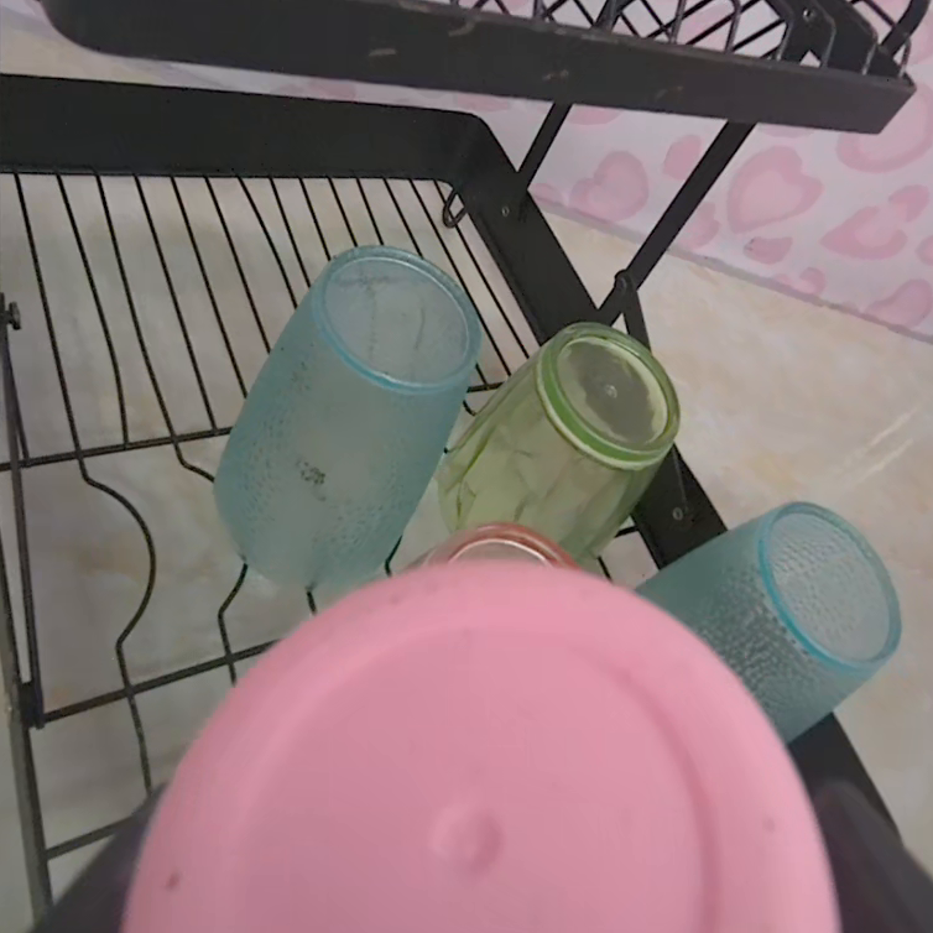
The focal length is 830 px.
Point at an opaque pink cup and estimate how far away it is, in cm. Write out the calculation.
Pixel: (481, 884)
Endpoints: (147, 832), (817, 832)
Apparent size = 817 - 147 = 670 px
True size ≈ 5.6 cm
Distance from the camera = focal length × true size / apparent size = 830 × 5.6 / 670 = 6.9 cm
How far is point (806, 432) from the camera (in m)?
0.568
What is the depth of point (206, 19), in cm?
14.6
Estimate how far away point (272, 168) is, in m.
0.455
